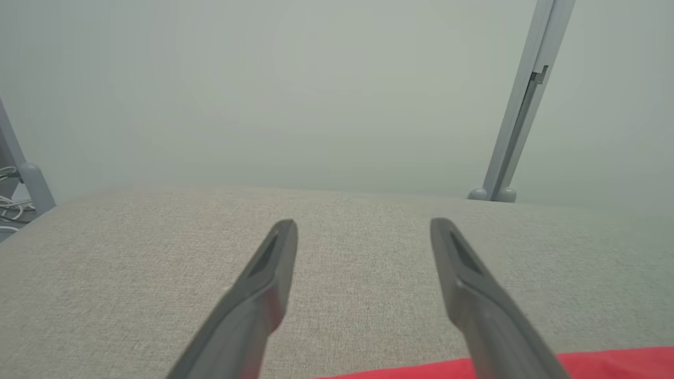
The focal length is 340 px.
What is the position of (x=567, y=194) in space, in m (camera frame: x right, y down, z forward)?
(0.535, 0.011, 0.722)

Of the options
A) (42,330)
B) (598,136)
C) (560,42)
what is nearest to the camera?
(42,330)

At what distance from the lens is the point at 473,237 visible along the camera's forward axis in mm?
335

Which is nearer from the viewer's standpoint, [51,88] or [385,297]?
[385,297]

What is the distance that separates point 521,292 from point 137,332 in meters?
0.291

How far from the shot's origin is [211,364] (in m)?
0.062

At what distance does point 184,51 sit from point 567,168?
805mm

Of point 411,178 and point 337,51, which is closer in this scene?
point 337,51

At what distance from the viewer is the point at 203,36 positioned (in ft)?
1.993

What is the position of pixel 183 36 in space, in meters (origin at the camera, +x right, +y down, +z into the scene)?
(-0.261, -0.263, 0.609)

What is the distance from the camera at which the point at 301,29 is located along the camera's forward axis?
0.596m

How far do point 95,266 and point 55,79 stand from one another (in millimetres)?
543

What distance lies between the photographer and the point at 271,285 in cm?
8.0

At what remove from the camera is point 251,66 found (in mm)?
627

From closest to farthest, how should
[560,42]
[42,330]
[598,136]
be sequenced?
[42,330] → [560,42] → [598,136]

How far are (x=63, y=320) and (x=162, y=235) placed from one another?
10.4 cm

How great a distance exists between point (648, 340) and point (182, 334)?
341 mm

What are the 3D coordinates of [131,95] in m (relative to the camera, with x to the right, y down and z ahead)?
(-0.378, -0.175, 0.661)

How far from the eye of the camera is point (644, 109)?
0.616m

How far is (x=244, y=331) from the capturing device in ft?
0.230

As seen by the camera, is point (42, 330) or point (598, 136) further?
point (598, 136)

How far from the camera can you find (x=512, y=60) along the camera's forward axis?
0.597 metres

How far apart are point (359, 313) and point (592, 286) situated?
0.698 feet
